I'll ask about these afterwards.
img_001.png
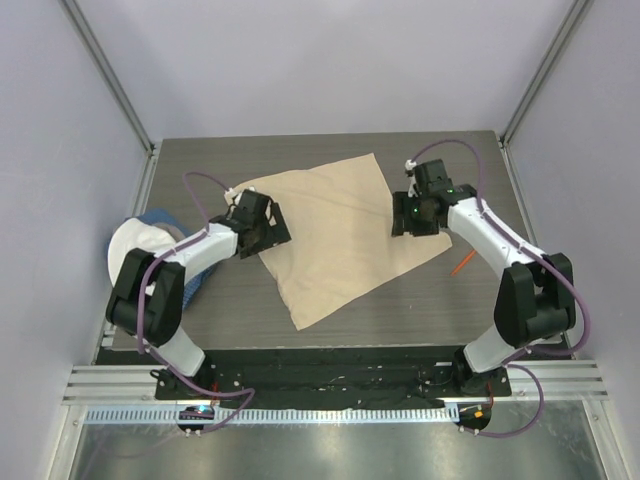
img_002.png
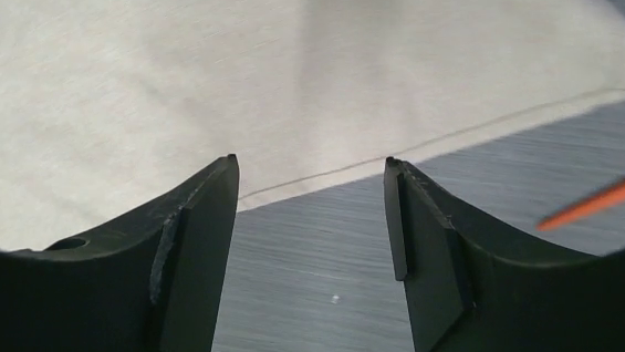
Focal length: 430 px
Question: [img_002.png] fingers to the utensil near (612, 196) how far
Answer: That's about 18.8cm.

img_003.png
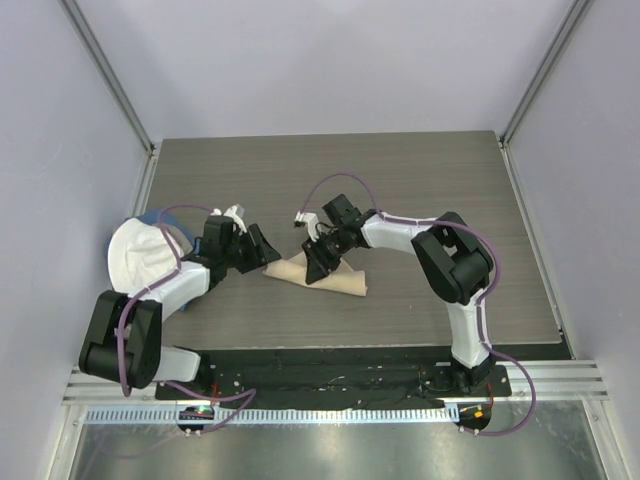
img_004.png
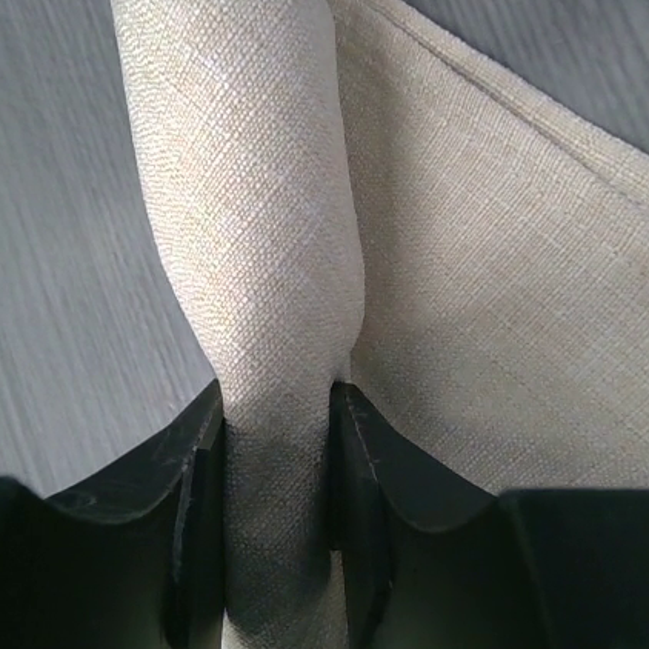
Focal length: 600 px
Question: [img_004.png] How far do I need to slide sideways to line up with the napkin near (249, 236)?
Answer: Roughly 0.6cm to the left.

